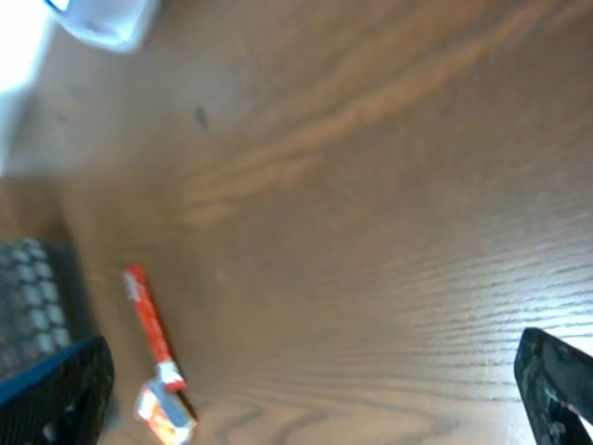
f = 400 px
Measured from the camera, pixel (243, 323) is 368 millimetres away.
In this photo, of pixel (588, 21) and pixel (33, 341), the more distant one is pixel (33, 341).
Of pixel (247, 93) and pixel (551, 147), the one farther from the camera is pixel (247, 93).
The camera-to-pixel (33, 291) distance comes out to 595 millimetres.
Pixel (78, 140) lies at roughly 556 millimetres from the camera.
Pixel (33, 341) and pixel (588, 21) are 700 millimetres apart.
